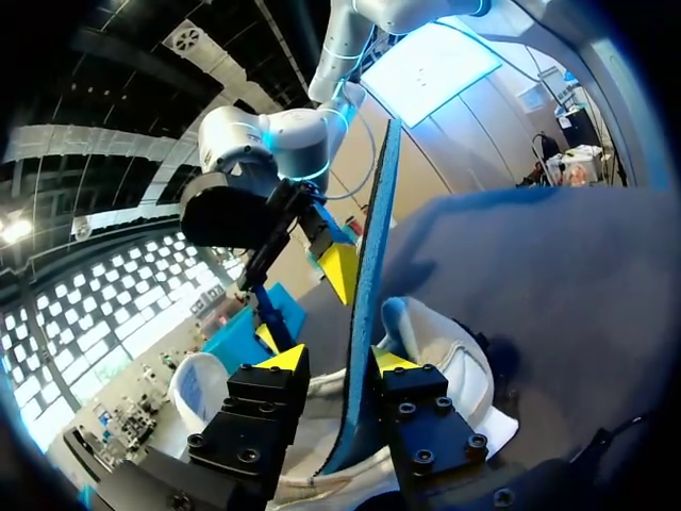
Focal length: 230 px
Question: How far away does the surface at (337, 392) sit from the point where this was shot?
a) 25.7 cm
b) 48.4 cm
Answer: a

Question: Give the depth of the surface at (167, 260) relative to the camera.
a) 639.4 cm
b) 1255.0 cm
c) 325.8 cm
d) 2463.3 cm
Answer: a

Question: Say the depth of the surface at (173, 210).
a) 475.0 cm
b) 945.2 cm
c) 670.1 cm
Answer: c

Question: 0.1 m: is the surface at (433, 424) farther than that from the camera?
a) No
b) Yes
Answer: a

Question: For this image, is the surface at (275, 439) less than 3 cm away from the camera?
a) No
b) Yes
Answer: a

